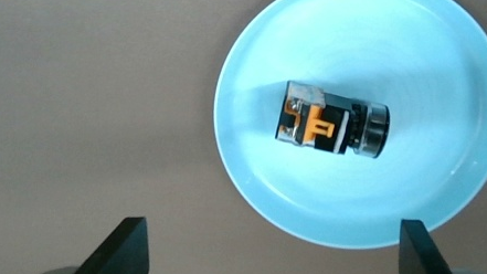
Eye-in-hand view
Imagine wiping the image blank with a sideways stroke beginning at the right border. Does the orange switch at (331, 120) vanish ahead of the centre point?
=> yes
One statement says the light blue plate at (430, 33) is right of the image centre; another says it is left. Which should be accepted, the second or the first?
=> the first
